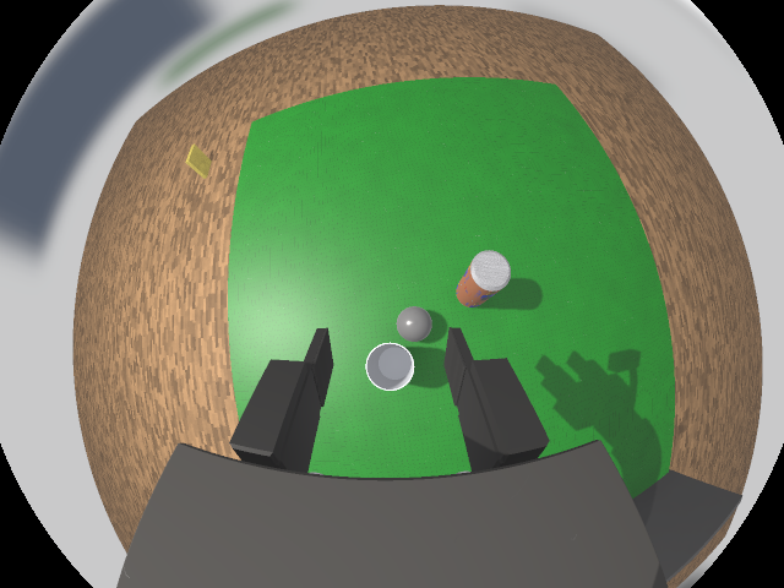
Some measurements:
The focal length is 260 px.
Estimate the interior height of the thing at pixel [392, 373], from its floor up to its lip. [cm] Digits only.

8

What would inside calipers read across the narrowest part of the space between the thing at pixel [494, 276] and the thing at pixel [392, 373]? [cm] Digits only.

12

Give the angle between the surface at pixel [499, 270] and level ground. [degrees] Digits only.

0

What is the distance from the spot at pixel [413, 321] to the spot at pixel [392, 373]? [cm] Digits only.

10

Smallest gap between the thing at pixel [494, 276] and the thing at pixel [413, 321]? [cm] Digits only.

6

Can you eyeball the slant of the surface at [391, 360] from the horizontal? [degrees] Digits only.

0

